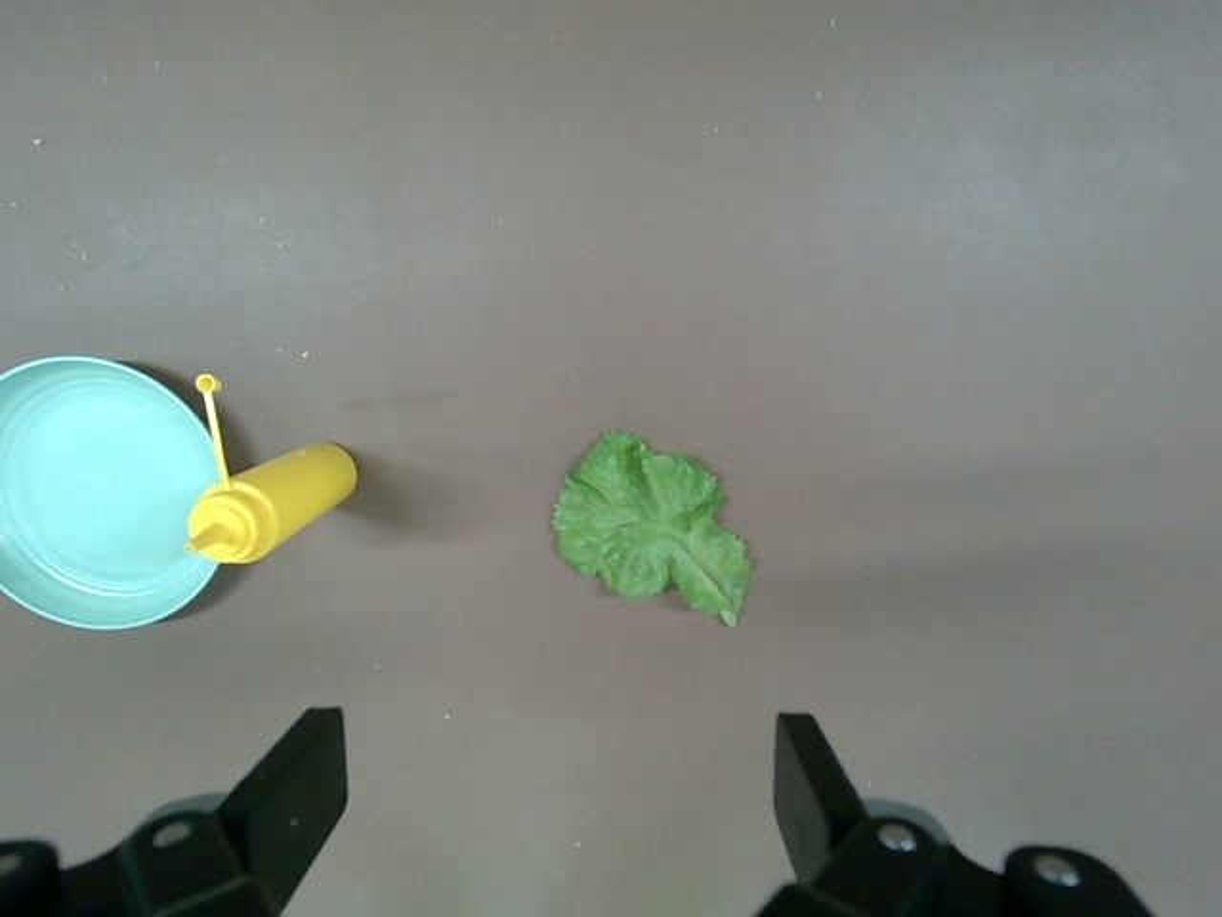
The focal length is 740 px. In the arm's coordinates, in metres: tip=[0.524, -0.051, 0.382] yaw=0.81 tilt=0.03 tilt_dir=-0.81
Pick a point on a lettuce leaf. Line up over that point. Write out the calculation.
Lettuce leaf: at (634, 524)
Spot straight below the gripper: (596, 469)
Gap right in the image ≈ 0.027 m
Gap up in the image ≈ -0.041 m
Image right, in the arm's axes = (cos(yaw), sin(yaw)) = (cos(0.81), sin(0.81)) = (0.689, 0.724)
Image up, in the arm's axes = (-sin(yaw), cos(yaw)) = (-0.724, 0.689)
Move = gap right × image right + gap up × image up = 0.027 × (0.689, 0.724) + (-0.041) × (-0.724, 0.689) = (0.048, -0.009) m
New position = tip + move = (0.524, -0.051) + (0.048, -0.009) = (0.572, -0.060) m
Distance to move = √(0.048² + (-0.009)²) = 0.049 m
Lined up before the move (within 0.02 m)? 0.049 ≥ 0.02, so no
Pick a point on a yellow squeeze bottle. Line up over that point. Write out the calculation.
Yellow squeeze bottle: at (243, 516)
Spot straight below the gripper: (596, 469)
Gap right in the image ≈ -0.187 m
Gap up in the image ≈ 0.000 m
Image right, in the arm's axes = (cos(yaw), sin(yaw)) = (cos(0.81), sin(0.81)) = (0.689, 0.724)
Image up, in the arm's axes = (-sin(yaw), cos(yaw)) = (-0.724, 0.689)
Move = gap right × image right + gap up × image up = -0.187 × (0.689, 0.724) + 0.000 × (-0.724, 0.689) = (-0.129, -0.135) m
New position = tip + move = (0.524, -0.051) + (-0.129, -0.135) = (0.395, -0.186) m
Distance to move = √((-0.129)² + (-0.135)²) = 0.187 m
Lined up before the move (within 0.02 m)? 0.187 ≥ 0.02, so no
